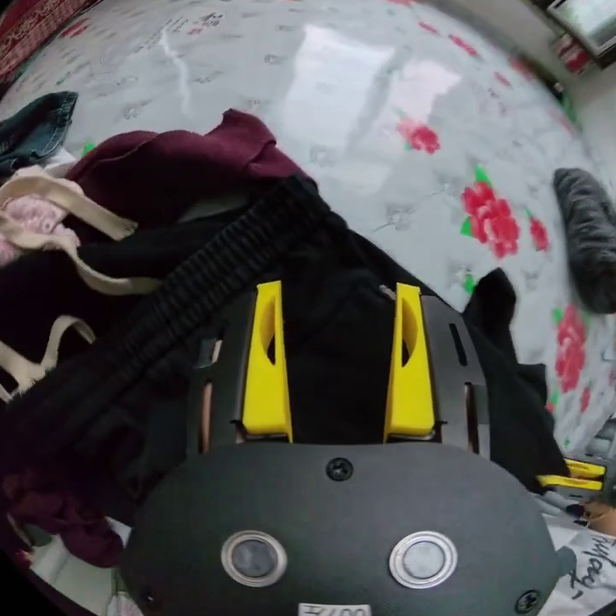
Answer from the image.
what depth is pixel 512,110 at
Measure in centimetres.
Somewhere near 40.1cm.
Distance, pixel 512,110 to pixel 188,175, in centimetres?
Roughly 94.6cm in a straight line.
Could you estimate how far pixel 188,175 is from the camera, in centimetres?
Around 21.0cm.
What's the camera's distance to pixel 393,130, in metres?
Looks like 0.309m.
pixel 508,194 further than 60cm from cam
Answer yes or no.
No
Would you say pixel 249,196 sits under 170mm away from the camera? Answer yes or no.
No
